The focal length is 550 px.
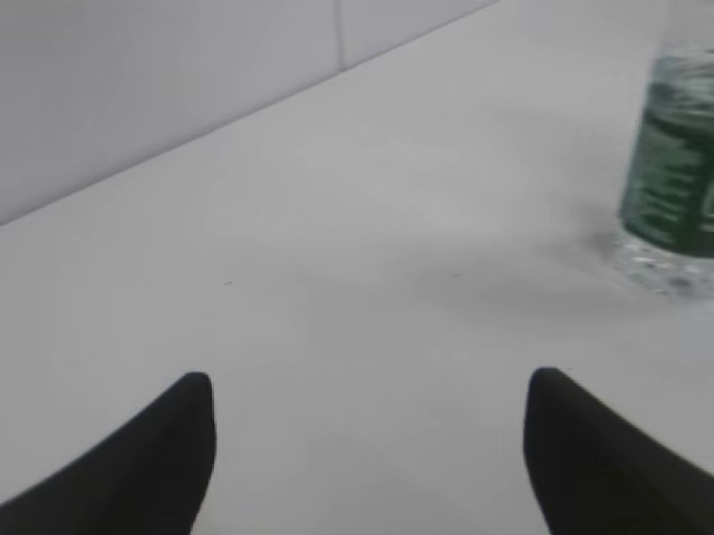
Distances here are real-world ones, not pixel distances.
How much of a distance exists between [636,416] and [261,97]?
374 mm

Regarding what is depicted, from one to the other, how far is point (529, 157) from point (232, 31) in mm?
241

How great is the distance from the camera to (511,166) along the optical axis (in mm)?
346

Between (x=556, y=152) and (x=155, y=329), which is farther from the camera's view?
(x=556, y=152)

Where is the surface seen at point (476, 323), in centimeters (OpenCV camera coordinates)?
(5.1, 3.2, 23.5)

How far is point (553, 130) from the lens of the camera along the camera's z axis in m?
0.39

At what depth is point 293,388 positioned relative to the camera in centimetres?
21.6

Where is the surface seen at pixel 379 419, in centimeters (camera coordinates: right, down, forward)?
(0.8, 6.2, 20.0)

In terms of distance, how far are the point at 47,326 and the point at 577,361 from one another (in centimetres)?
23.8

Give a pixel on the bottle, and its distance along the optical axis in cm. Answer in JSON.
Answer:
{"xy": [673, 201], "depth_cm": 22.0}

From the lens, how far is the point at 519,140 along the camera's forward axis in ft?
1.23

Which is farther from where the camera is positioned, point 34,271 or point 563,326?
point 34,271

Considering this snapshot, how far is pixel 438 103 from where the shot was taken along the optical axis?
1.440 feet

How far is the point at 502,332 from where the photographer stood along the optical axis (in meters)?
0.23

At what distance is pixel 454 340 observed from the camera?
0.749 ft

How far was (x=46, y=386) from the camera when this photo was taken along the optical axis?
23.2cm

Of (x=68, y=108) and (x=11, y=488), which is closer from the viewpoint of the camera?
(x=11, y=488)

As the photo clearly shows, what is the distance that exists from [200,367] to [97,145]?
0.22 meters
